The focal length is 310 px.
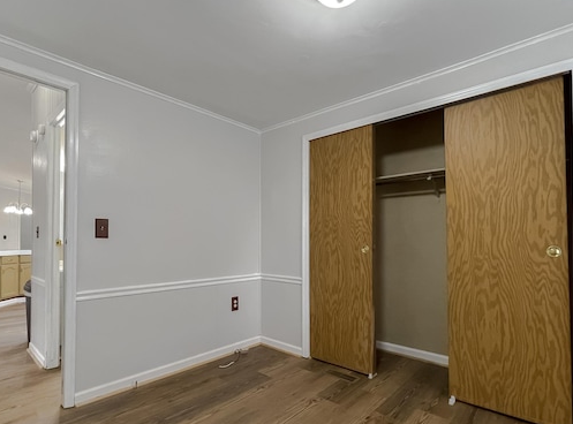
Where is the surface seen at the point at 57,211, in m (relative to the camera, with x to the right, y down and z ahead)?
(-2.01, 0.00, 2.62)

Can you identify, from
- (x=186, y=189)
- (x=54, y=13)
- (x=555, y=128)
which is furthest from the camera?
(x=186, y=189)

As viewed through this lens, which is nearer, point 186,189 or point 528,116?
point 528,116

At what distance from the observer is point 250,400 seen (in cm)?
210

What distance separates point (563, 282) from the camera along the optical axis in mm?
1853

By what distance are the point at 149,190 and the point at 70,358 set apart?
129 cm

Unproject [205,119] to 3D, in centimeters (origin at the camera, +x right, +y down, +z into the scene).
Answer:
(-76, -85, 291)

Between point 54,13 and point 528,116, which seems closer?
point 54,13

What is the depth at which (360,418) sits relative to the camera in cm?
193

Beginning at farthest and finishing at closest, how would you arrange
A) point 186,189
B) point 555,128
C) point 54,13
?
point 186,189 → point 555,128 → point 54,13

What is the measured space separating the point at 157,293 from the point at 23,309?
396 cm

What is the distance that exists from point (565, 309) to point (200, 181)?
2.67m

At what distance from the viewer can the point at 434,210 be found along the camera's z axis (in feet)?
9.64

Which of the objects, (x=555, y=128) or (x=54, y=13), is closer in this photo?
(x=54, y=13)

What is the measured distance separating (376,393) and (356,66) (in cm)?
231

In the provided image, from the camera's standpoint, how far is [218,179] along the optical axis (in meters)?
2.98

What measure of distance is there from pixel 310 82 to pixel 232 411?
238 cm

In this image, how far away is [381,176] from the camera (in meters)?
3.08

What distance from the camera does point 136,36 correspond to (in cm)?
182

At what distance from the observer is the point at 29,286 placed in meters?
3.08

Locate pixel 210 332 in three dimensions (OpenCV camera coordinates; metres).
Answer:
(-0.70, 1.11, 2.79)

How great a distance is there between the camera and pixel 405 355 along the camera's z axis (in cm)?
301

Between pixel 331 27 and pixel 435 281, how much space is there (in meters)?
2.26
